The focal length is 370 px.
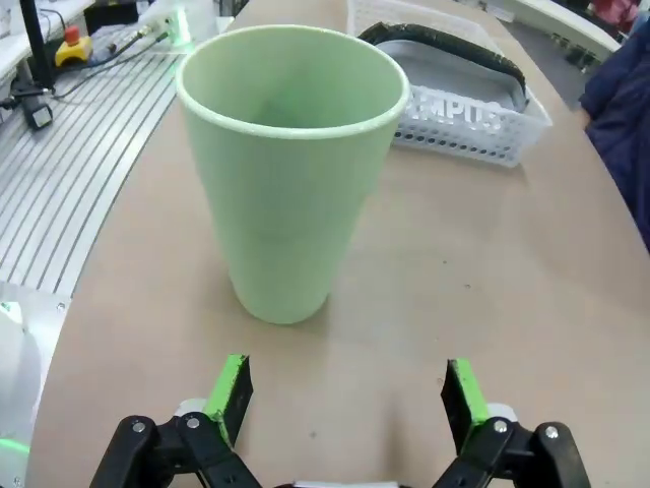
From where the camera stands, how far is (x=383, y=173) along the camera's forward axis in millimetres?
330

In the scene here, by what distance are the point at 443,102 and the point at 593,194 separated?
25.3 cm

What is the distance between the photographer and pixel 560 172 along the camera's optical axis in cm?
39.0

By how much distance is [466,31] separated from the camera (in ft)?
1.55

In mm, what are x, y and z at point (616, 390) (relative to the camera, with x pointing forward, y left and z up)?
(230, -251, -119)

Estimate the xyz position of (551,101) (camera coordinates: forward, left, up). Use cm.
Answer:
(51.2, -39.0, 26.2)

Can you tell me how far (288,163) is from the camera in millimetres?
111

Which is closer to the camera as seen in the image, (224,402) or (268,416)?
(224,402)

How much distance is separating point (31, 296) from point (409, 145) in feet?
1.53

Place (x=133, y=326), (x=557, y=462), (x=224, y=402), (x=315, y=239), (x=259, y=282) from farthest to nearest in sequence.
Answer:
(x=133, y=326)
(x=259, y=282)
(x=315, y=239)
(x=224, y=402)
(x=557, y=462)

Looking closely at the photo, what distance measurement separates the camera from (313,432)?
0.20m

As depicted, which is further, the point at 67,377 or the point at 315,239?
the point at 67,377

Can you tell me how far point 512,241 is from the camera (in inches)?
12.06

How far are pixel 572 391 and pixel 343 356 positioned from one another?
186mm

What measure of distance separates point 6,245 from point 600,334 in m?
0.71

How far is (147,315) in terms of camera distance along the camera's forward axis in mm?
222

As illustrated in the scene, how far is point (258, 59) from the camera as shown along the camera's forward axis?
0.507 feet

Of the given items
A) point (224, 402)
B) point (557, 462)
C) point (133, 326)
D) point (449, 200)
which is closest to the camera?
point (557, 462)

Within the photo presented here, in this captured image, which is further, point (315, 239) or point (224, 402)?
point (315, 239)

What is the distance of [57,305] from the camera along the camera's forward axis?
337 millimetres

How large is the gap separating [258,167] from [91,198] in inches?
17.64

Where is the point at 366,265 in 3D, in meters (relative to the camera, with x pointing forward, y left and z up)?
(0.269, -0.030, -0.009)

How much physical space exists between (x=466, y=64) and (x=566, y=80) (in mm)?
3647
